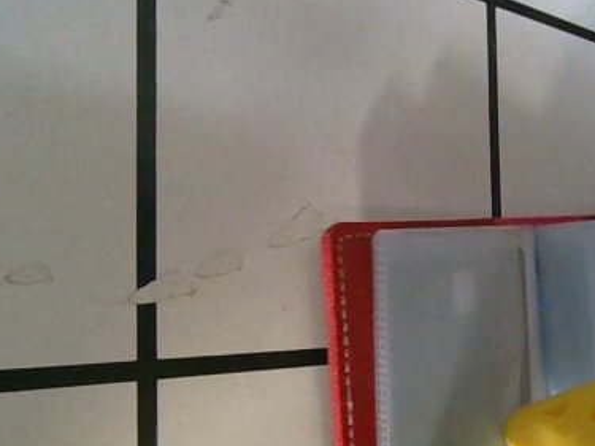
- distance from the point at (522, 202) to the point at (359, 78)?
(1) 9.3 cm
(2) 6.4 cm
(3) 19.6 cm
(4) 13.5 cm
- 2
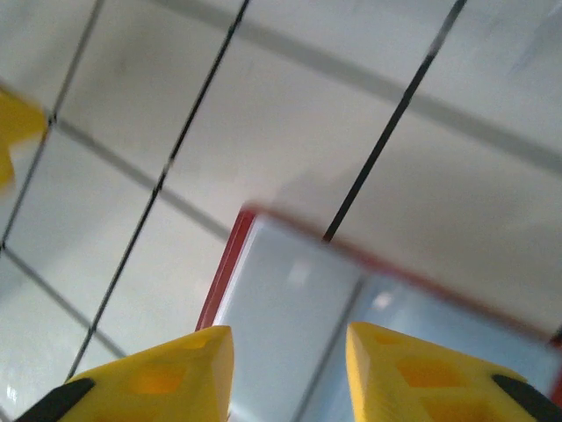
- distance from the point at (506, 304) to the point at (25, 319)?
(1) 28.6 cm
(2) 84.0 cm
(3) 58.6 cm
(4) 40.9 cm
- 1
